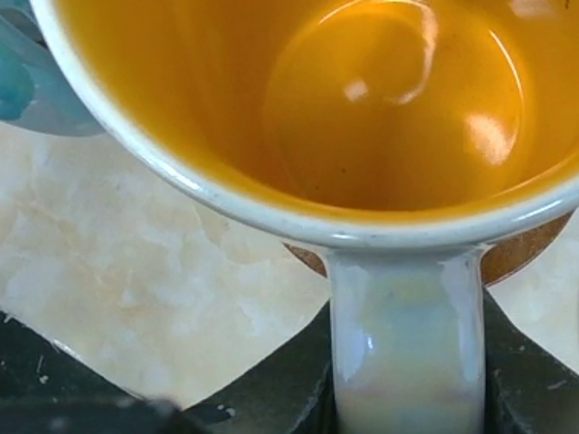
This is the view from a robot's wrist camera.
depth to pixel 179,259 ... 21.6 centimetres
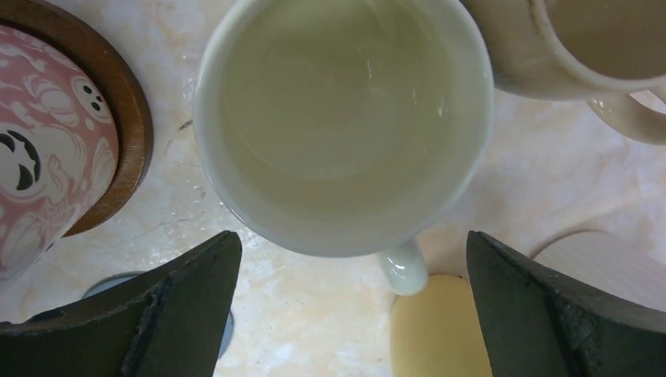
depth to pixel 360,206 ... 15.6 centimetres
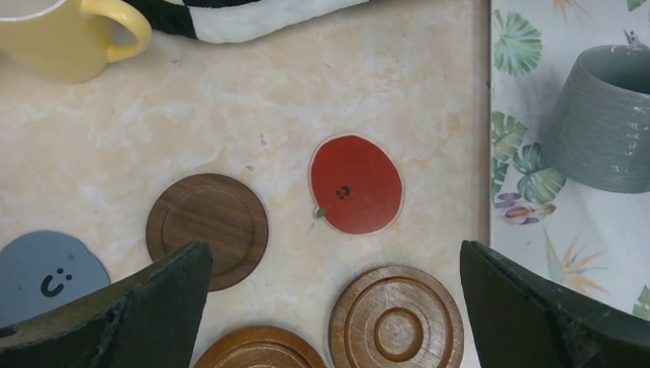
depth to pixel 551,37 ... 43.8 centimetres
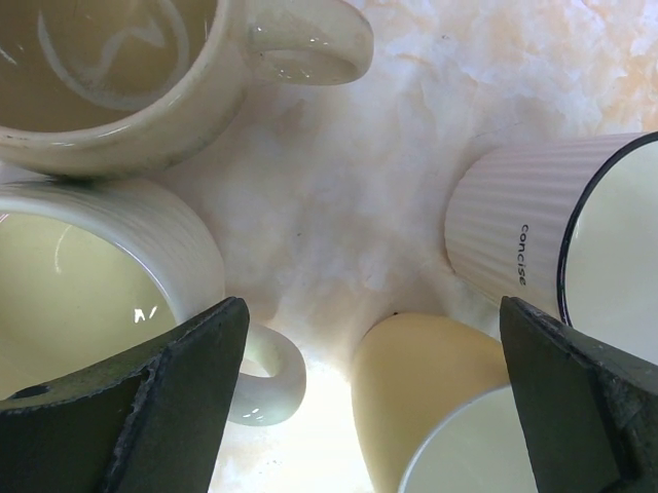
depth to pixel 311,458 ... 24.0 centimetres
